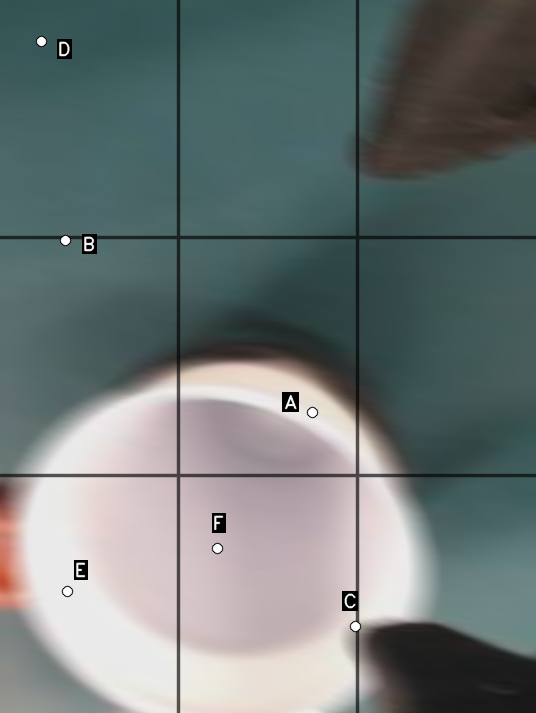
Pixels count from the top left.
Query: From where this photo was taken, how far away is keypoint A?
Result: 9.6 inches
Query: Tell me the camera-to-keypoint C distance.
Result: 10.2 inches
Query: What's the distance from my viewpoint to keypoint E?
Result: 10.3 inches
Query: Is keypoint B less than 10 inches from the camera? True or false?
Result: false
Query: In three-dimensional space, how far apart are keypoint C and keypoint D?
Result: 6.8 inches
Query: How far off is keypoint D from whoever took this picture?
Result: 12.8 inches
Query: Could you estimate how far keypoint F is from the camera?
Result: 11.7 inches
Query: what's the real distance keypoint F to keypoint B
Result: 3.7 inches
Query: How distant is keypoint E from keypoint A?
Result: 2.6 inches
